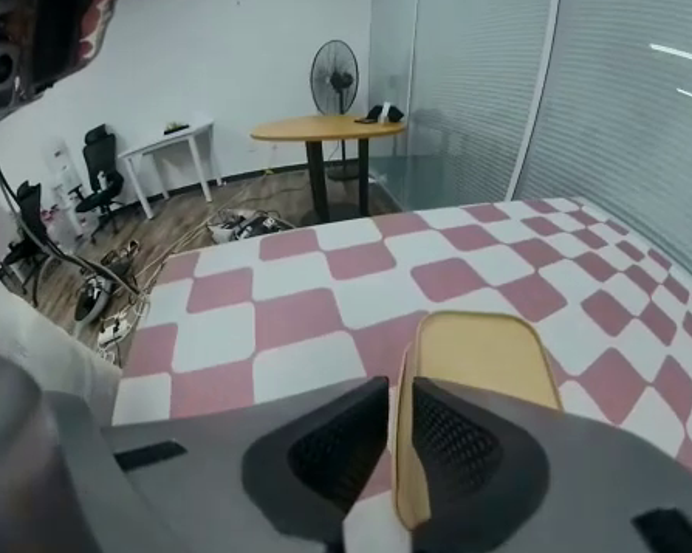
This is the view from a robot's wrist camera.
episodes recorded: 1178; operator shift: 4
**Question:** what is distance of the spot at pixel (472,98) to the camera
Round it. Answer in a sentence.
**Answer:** The estimated depth of the spot at pixel (472,98) from the camera is 0.77 meters.

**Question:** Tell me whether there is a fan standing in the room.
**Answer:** Yes, a black fan stands near the back wall.

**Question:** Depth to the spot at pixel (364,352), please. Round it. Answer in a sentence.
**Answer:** The photo places the spot at pixel (364,352) at a depth of 0.20 meters.

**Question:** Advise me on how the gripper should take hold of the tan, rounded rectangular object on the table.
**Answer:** Line the jaws up on either side of its thin edge and close them gently so it doesn't slip or tip.

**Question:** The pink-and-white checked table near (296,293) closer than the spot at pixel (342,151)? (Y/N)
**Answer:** Y.

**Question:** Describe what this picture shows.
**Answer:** A gripper with dark jaws is held over a pink-and-white checked surface with a tan rounded object on it, in a room with a wooden-topped table, a fan, office chairs, a white desk and cables on the floor.

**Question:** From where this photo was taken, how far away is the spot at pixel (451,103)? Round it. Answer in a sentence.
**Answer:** The spot at pixel (451,103) lies at roughly 0.93 meters from the camera.

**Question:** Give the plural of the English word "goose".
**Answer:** Geese

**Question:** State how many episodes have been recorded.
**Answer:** 1178 episodes have been recorded.

